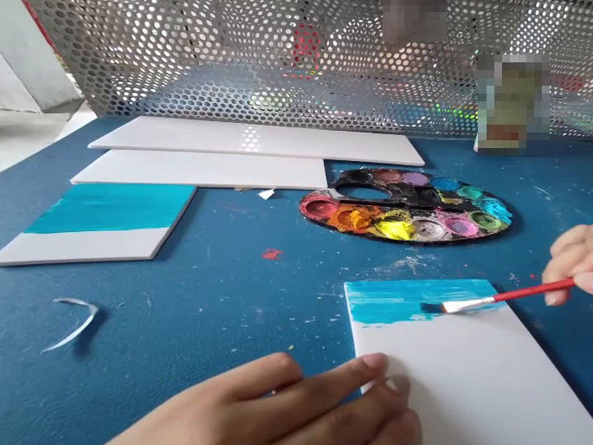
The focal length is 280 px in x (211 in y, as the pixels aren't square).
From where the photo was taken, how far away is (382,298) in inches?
7.40

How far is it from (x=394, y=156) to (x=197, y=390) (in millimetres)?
352

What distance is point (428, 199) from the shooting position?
0.280 m

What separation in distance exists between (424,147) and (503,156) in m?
0.132

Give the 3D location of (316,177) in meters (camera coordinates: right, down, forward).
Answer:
(0.024, -0.068, 0.313)

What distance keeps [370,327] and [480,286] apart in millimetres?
93

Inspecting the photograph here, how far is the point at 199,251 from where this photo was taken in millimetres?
232

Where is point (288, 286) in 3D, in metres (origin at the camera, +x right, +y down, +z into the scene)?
(-0.003, 0.058, 0.205)

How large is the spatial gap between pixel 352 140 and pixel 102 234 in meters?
0.317

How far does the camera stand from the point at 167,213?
0.262 m

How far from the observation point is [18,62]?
1.969m

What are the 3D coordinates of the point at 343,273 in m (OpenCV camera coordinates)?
(0.036, 0.050, 0.212)

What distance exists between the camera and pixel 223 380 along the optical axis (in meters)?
0.119

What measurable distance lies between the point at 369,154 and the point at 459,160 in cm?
14.3

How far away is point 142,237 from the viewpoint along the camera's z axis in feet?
0.786

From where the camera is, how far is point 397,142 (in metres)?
0.394

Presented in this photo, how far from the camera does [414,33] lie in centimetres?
119.0
